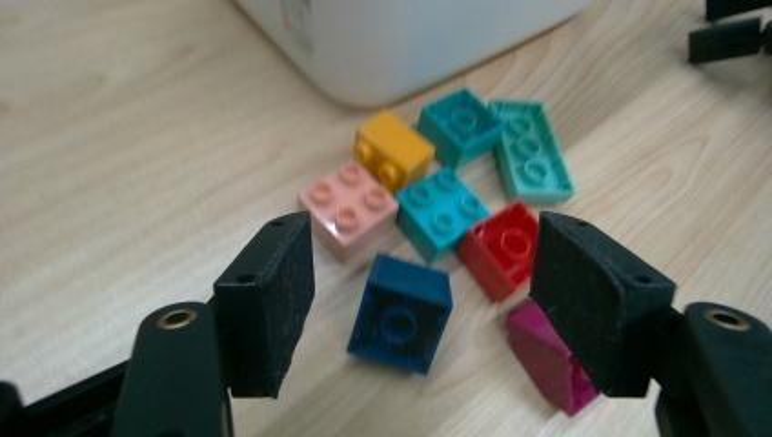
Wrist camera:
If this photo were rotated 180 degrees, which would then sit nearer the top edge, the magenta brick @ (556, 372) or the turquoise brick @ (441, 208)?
the magenta brick
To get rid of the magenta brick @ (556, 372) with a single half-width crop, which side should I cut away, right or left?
right
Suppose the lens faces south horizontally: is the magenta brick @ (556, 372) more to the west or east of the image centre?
west
